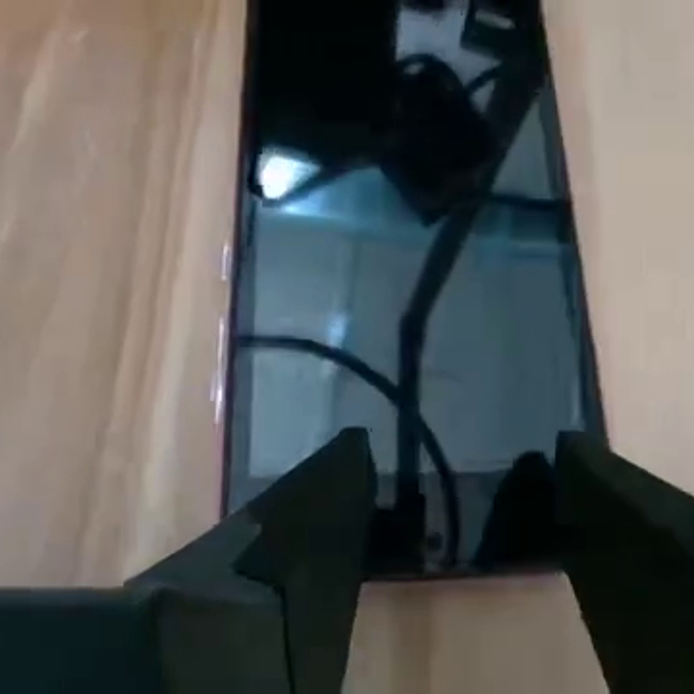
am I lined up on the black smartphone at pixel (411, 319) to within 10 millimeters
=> nope
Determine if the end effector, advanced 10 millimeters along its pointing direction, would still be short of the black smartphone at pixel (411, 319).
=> yep
